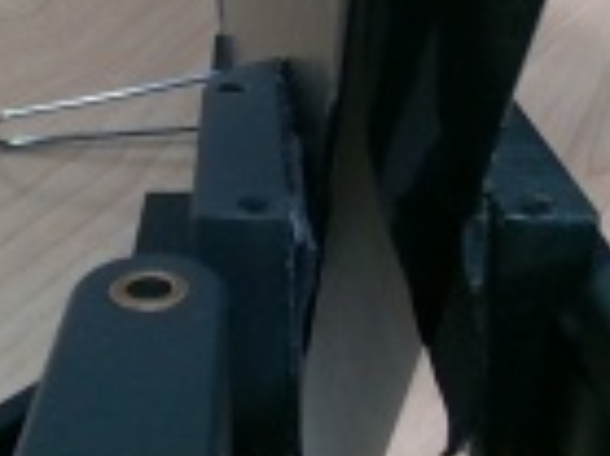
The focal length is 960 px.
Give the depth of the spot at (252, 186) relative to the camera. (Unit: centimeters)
~8.5 centimeters.

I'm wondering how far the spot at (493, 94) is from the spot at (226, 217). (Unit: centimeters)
~2.4 centimeters.

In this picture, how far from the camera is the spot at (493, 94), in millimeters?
~71 millimeters.

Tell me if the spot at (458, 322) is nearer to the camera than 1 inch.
No.

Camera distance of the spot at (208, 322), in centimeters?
~7.1 centimeters.

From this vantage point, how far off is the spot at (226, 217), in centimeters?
~8.0 centimeters.

